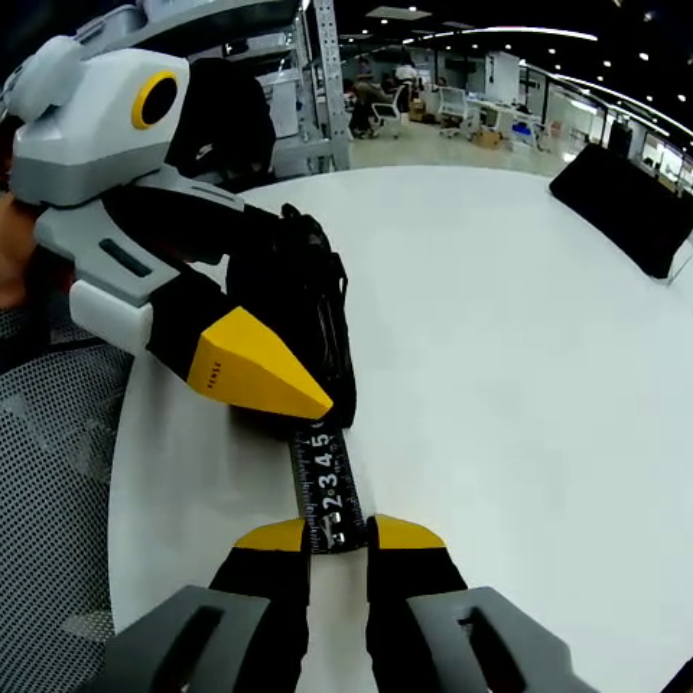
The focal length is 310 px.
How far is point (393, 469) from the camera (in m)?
0.140
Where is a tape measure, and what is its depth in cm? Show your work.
Position in the image: (325, 487)
Endpoints: (298, 495), (353, 481)
Span in pixels = √((353 − 298)² + (495 − 481)²) = 57 px
Real span ≈ 2.3 cm
Distance = focal length × real span ÷ span in pixels = 310 × 2.3 ÷ 57 = 12.5 cm
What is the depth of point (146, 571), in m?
0.111
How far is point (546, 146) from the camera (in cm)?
265.0
